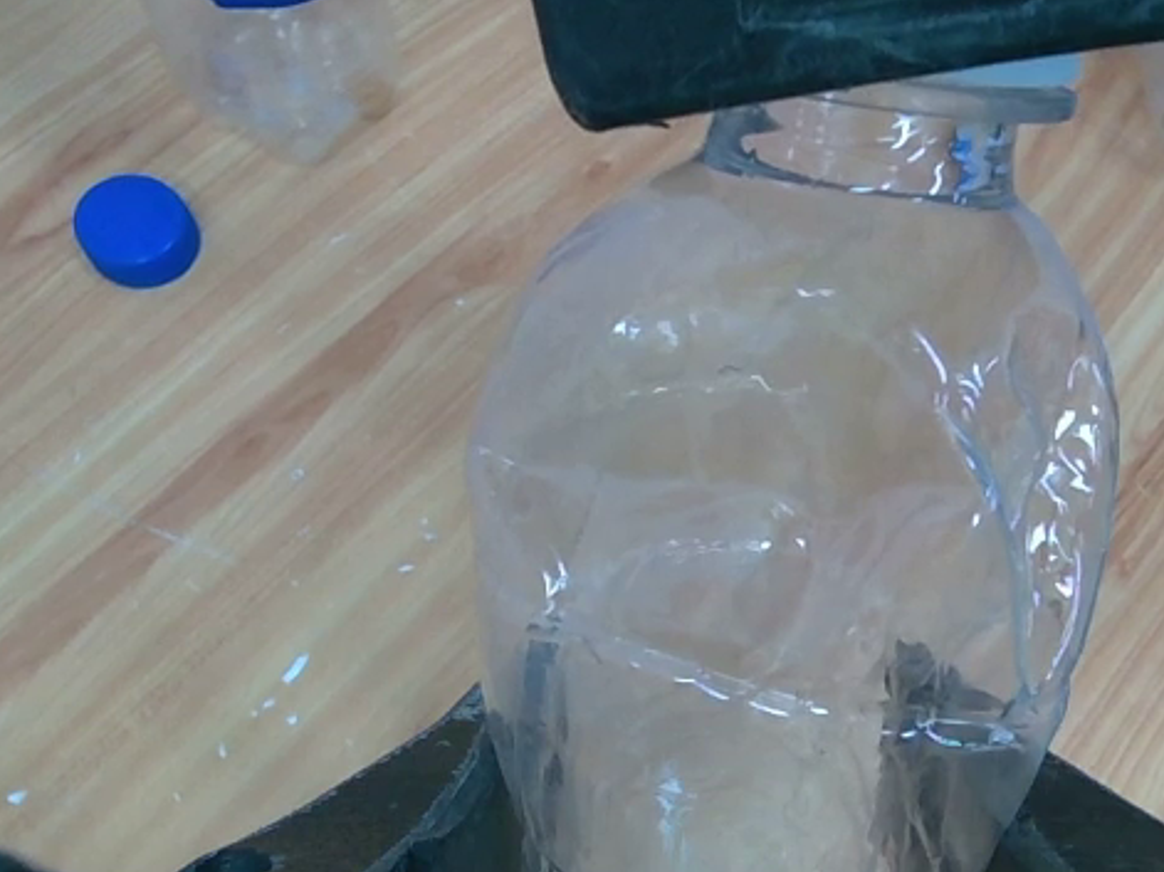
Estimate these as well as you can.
(1) Would a gripper entering from the left border of the photo reach the bottle @ x=268, y=3 sooner than one entering from the right border? Format: JSON
Solution: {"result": "yes"}
(2) Is less or more of the dark blue cap @ x=137, y=233 found on the photo's right half than on its left half? Format: JSON
Solution: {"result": "less"}
(3) To push the bottle @ x=268, y=3 off the farther of the photo's left and right edges, which side of it do I poke, left or right? Format: JSON
Solution: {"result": "left"}
